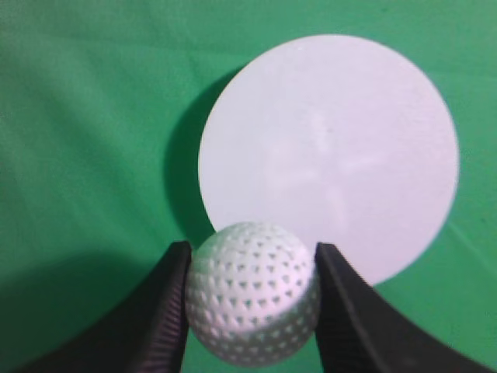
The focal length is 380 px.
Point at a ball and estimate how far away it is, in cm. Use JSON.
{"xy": [253, 303], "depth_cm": 9.0}
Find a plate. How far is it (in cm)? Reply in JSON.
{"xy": [335, 147], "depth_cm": 17.8}
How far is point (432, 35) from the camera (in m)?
0.175
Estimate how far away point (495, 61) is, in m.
0.172
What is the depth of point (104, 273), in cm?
20.3
